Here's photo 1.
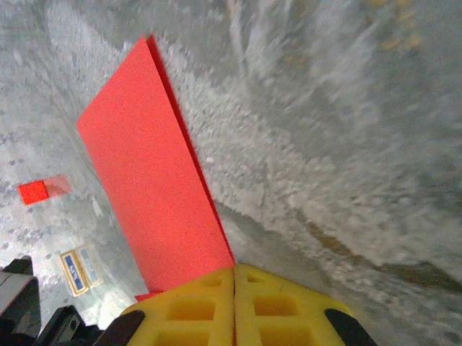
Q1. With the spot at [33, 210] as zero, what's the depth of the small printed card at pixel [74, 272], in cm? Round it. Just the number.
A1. -27

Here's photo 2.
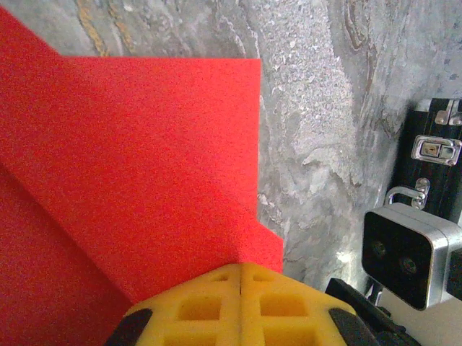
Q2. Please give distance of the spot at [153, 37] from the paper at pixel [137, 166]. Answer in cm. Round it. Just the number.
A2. 3

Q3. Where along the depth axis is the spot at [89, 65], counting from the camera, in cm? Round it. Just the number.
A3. 5

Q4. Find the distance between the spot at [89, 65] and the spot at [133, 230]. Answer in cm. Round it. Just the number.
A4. 4

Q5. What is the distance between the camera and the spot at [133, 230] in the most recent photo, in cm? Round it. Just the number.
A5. 6

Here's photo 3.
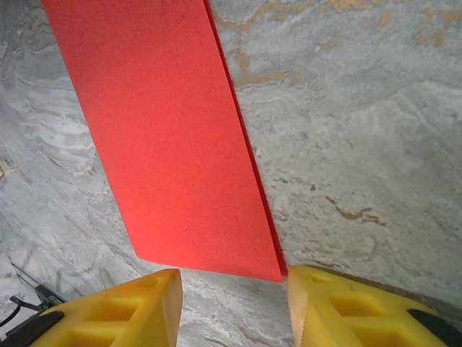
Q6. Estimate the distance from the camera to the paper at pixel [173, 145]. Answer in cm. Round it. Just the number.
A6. 11

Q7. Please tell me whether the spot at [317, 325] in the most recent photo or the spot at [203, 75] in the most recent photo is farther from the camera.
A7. spot at [203, 75] in the most recent photo

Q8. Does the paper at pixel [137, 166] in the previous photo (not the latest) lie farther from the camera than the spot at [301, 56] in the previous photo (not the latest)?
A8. no

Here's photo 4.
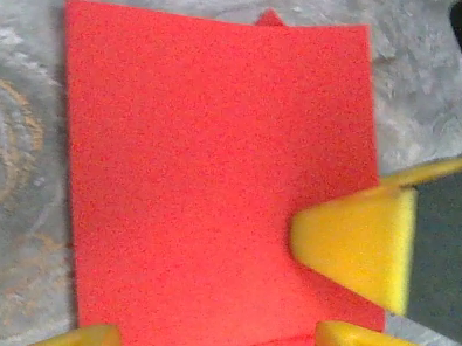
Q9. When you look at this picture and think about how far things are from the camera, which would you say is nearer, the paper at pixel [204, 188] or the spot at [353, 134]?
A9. paper at pixel [204, 188]

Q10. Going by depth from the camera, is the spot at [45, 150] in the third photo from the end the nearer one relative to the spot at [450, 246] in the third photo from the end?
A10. yes

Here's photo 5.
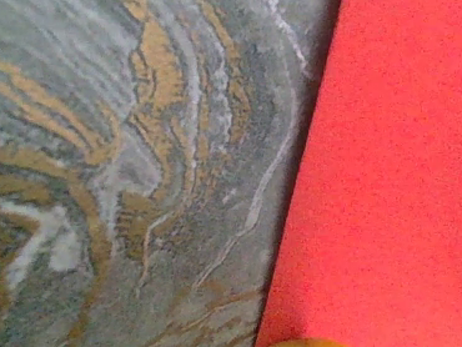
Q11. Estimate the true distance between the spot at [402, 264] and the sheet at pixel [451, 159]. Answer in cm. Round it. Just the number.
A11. 2

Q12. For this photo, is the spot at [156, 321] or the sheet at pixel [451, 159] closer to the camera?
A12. spot at [156, 321]

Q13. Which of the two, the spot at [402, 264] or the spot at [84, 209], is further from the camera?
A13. spot at [402, 264]

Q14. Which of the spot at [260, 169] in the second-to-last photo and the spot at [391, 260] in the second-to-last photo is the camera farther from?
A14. spot at [260, 169] in the second-to-last photo

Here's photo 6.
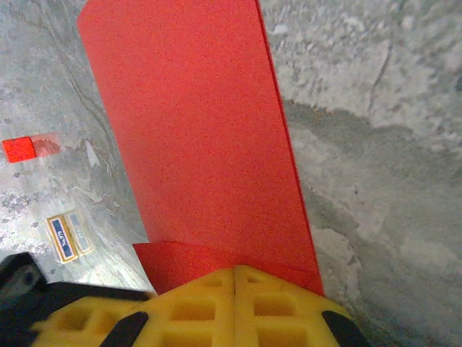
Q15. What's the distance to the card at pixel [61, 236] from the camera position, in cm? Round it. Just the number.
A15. 35

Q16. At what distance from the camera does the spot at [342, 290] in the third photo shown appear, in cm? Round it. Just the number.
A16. 7

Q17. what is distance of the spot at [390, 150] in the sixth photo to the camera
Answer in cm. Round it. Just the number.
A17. 5

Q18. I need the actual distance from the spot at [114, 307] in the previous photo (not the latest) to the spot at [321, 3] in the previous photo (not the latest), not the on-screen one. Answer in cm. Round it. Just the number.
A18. 5

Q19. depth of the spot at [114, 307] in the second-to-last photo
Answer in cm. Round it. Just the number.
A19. 6

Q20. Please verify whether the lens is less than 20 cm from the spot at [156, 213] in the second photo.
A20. yes

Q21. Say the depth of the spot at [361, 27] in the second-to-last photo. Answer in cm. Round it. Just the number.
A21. 7

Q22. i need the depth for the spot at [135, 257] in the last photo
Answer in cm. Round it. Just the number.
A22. 18

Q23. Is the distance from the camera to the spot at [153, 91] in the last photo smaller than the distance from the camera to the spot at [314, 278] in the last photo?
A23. no

